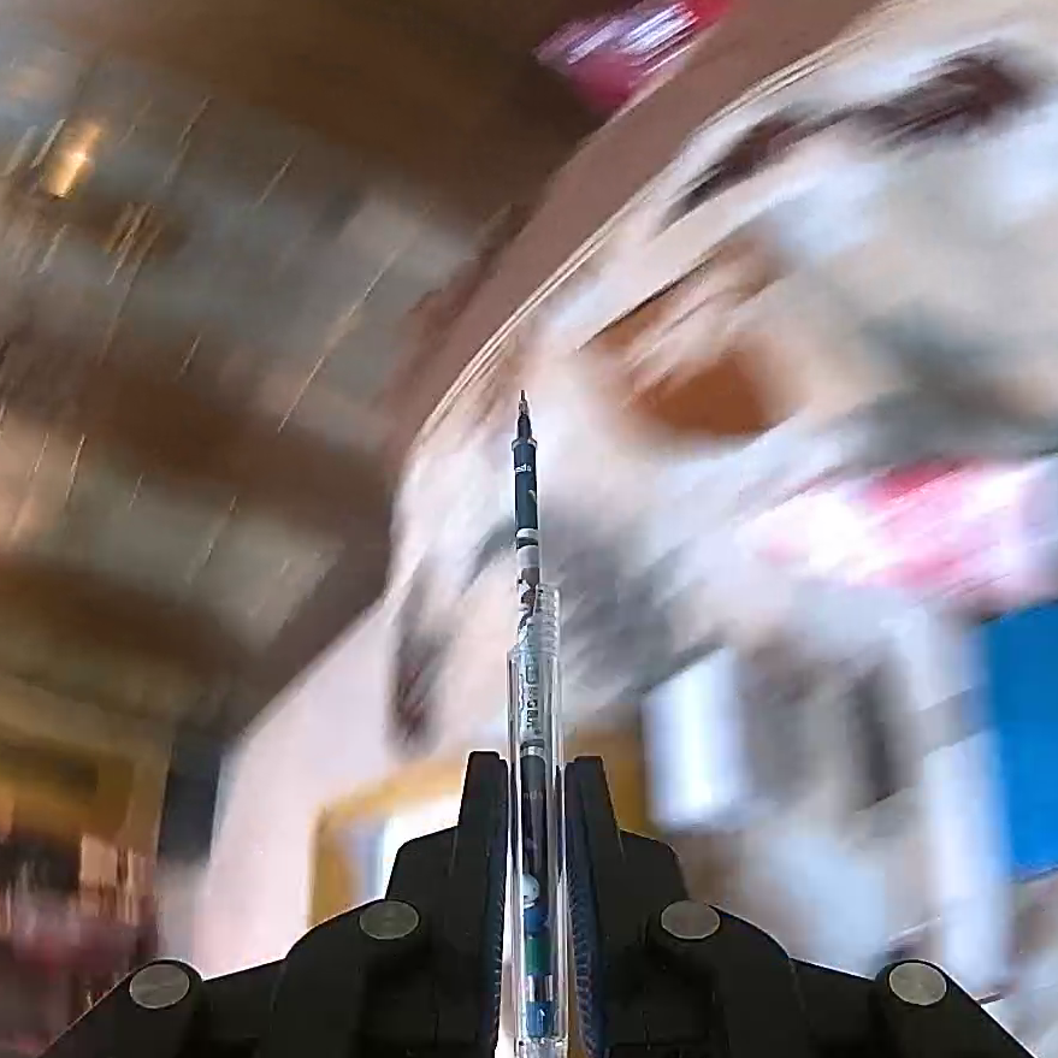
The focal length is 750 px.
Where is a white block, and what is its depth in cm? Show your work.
Location: (696, 739)
Endpoints: (687, 668), (705, 831)
Size in the image = √((705 − 687)² + (831 − 668)²) = 164 px
Physical size ≈ 5.0 cm
Distance = focal length × physical size / size in the image = 750 × 5.0 / 164 = 22.9 cm
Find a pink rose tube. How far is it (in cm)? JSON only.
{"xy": [949, 522], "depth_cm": 17.7}
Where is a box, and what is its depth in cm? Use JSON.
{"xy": [359, 817], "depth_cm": 40.4}
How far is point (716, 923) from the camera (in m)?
0.078
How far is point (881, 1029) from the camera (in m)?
0.061
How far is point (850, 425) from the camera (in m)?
0.222
